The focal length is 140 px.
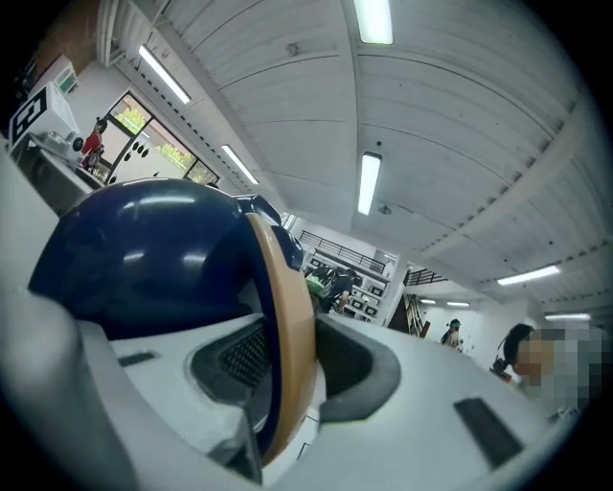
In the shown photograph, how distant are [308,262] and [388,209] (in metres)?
1.991

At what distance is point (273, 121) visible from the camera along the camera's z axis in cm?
165.8

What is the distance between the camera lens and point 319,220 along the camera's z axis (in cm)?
381.1

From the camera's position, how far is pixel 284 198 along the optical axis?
372.6 cm

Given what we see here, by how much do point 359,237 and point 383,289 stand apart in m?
1.360

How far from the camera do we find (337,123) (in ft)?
4.337

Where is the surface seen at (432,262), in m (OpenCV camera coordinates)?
(3.029, 0.421, 2.606)

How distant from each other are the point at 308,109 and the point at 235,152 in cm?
164.2

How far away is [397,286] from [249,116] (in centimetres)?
414.1

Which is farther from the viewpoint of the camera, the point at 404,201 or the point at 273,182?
the point at 273,182

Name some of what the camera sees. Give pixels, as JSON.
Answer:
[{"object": "blue lid shell", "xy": [144, 259]}, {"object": "tan band", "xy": [287, 326]}]

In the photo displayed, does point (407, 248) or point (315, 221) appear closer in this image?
point (407, 248)

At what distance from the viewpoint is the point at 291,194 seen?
351.1 cm

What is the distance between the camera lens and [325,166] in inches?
82.17

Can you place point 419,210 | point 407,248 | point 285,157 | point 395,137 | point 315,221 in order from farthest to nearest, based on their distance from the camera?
point 315,221, point 407,248, point 285,157, point 419,210, point 395,137

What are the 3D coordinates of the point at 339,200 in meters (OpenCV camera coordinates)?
(0.802, -0.859, 2.777)

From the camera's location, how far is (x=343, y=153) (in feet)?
5.592

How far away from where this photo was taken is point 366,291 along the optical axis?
8.697 feet
